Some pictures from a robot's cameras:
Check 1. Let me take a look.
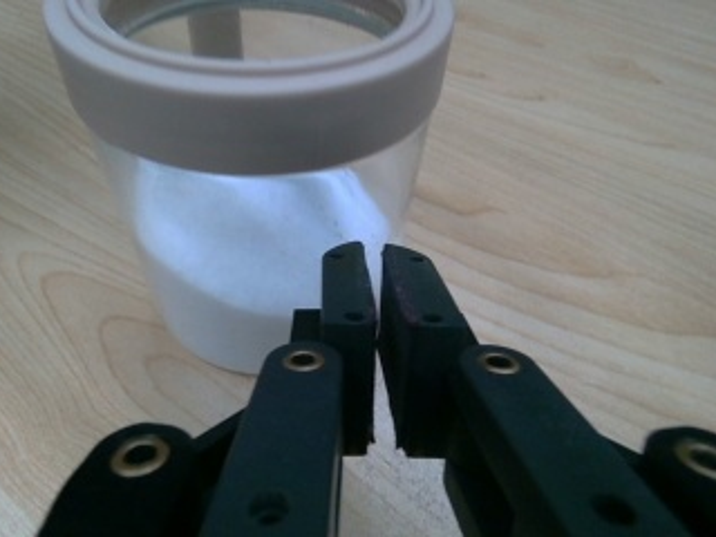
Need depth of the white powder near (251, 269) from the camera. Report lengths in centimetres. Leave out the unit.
11.4

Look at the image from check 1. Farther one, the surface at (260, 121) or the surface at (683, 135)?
surface at (683, 135)

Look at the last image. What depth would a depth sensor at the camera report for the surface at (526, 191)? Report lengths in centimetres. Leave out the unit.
20.6

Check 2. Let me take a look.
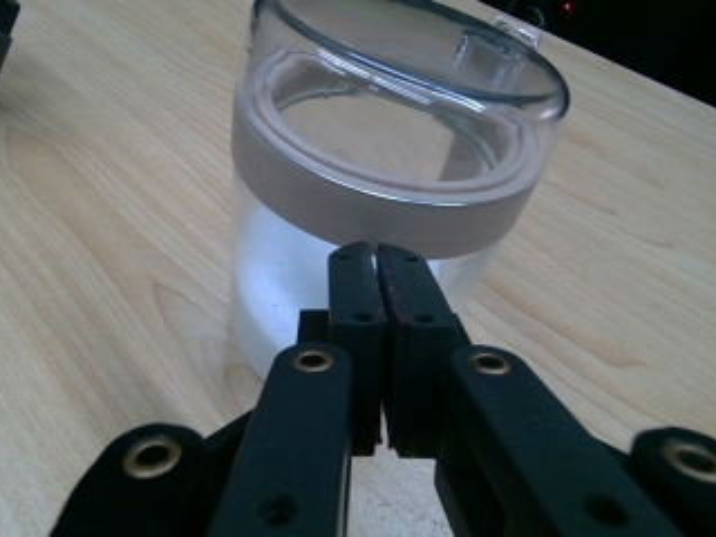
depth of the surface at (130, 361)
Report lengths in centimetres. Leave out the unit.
15.9

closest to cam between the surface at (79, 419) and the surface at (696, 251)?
surface at (79, 419)

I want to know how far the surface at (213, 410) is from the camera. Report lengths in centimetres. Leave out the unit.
15.4

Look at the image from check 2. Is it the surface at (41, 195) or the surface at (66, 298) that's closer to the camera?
surface at (66, 298)

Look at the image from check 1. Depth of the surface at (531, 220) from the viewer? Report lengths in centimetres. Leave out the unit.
19.5

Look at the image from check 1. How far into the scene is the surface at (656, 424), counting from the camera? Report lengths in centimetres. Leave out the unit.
14.4

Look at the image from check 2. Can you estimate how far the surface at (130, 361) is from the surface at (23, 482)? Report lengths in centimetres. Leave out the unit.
4.4

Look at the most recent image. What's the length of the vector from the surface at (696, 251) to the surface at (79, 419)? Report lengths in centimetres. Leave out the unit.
29.9

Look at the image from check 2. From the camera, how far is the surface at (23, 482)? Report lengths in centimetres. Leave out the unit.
12.9

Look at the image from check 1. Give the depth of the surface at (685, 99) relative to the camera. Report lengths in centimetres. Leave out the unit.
26.7

